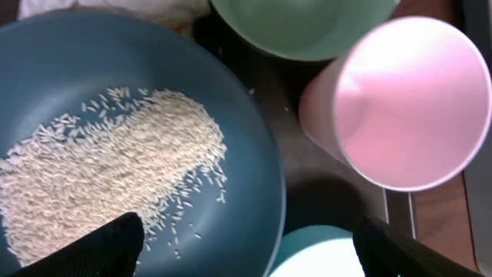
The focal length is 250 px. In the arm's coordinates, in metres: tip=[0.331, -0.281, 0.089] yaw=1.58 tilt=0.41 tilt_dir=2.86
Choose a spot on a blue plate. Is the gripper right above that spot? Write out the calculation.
Blue plate: pixel (72, 54)
Where the gripper would land: (230, 177)
Gap right in the image ≈ -0.094 m
Gap up in the image ≈ 0.079 m
Image right, in the arm's axes = (cos(yaw), sin(yaw)) = (cos(1.58), sin(1.58)) = (-0.009, 1.000)
Image up, in the arm's axes = (-sin(yaw), cos(yaw)) = (-1.000, -0.009)
Move = gap right * image right + gap up * image up = -0.094 * (-0.009, 1.000) + 0.079 * (-1.000, -0.009) = (-0.078, -0.095) m
Goal = tip + move = (0.331, -0.281) + (-0.078, -0.095) = (0.253, -0.376) m
Distance to move = sqrt((-0.078)^2 + (-0.095)^2) = 0.123 m
Lined up (within 0.02 m)? 0.123 >= 0.02, so no
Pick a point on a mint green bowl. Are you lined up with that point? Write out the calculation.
Mint green bowl: pixel (303, 30)
Where the gripper would land: (230, 177)
Gap right in the image ≈ 0.053 m
Gap up in the image ≈ 0.109 m
Image right, in the arm's axes = (cos(yaw), sin(yaw)) = (cos(1.58), sin(1.58)) = (-0.009, 1.000)
Image up, in the arm's axes = (-sin(yaw), cos(yaw)) = (-1.000, -0.009)
Move = gap right * image right + gap up * image up = 0.053 * (-0.009, 1.000) + 0.109 * (-1.000, -0.009) = (-0.109, 0.052) m
Goal = tip + move = (0.331, -0.281) + (-0.109, 0.052) = (0.222, -0.229) m
Distance to move = sqrt((-0.109)^2 + 0.052^2) = 0.121 m
Lined up (within 0.02 m)? 0.121 >= 0.02, so no
